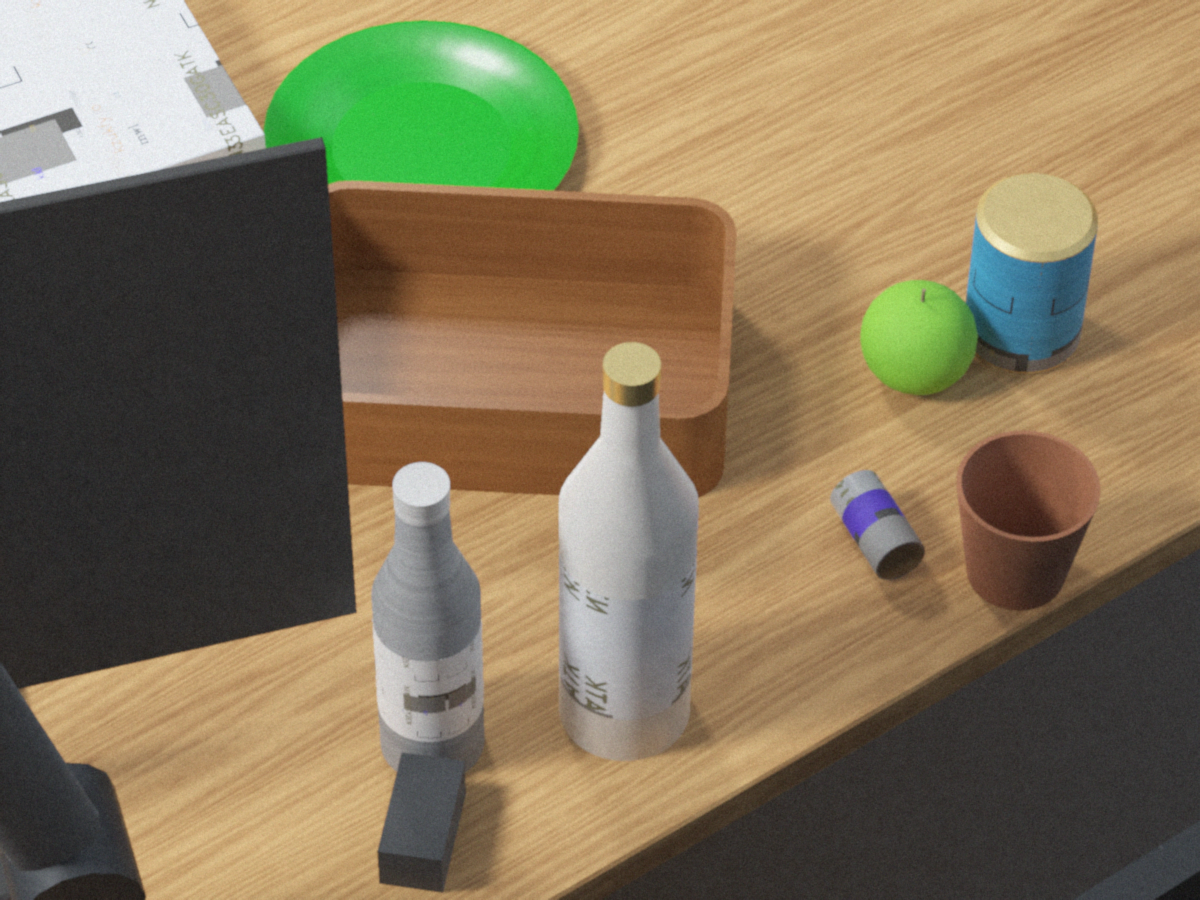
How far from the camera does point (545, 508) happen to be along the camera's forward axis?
230.8 cm

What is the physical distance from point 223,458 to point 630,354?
0.732ft

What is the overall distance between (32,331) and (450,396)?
50.0 cm

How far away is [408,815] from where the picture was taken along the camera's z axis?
2123mm

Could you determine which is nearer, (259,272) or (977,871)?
(259,272)

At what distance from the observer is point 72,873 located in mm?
1938

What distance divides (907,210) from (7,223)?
798mm

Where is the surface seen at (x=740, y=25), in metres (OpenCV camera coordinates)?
(0.095, -0.287, 2.582)

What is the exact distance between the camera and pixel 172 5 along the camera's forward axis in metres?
2.513

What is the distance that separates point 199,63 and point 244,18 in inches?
4.49

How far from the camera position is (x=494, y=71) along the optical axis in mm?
2535

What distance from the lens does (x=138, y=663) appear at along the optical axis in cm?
223.0

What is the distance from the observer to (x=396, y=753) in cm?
216.7

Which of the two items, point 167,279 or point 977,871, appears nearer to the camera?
point 167,279

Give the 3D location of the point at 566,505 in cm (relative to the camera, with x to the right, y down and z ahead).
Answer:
(-1.8, 3.0, 205.9)

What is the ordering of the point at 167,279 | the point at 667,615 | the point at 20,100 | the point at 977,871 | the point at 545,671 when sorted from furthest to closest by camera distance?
the point at 977,871 > the point at 20,100 > the point at 545,671 > the point at 667,615 > the point at 167,279

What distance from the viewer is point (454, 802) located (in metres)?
2.129
